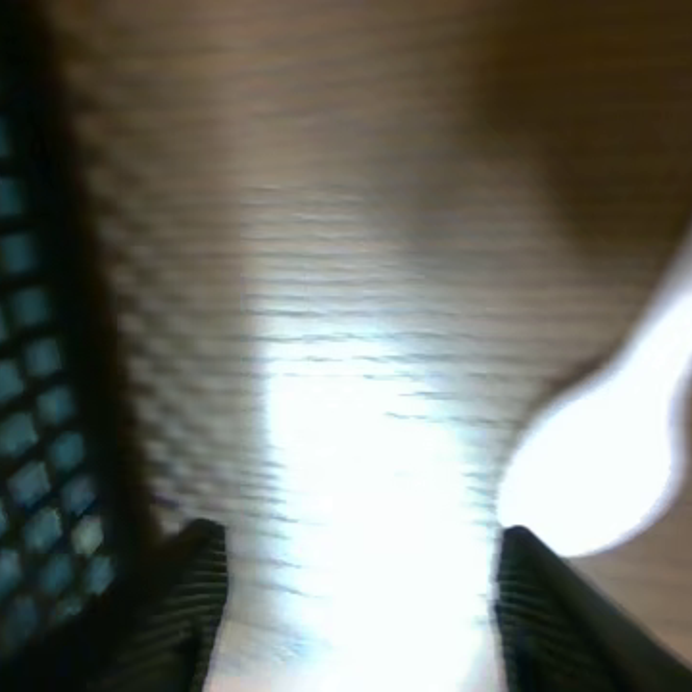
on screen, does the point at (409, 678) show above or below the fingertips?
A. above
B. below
B
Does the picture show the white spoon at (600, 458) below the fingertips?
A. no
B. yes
A
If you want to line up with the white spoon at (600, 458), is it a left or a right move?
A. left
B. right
B
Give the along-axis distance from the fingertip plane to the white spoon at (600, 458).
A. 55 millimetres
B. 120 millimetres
A
